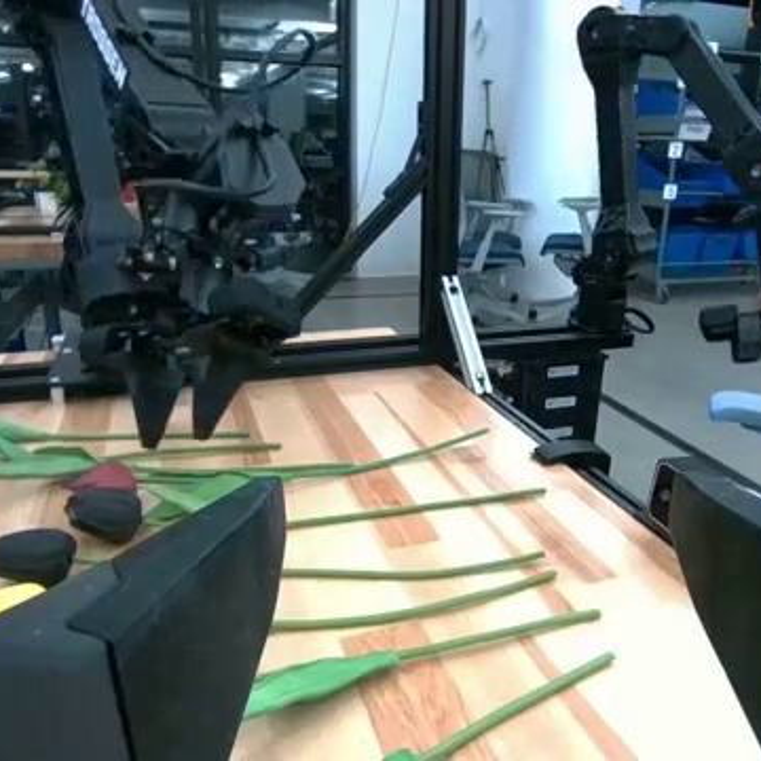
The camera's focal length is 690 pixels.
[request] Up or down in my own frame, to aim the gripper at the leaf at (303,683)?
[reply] down
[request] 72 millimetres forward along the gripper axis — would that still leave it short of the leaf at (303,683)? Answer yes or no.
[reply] yes
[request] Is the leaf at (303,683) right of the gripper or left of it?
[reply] left
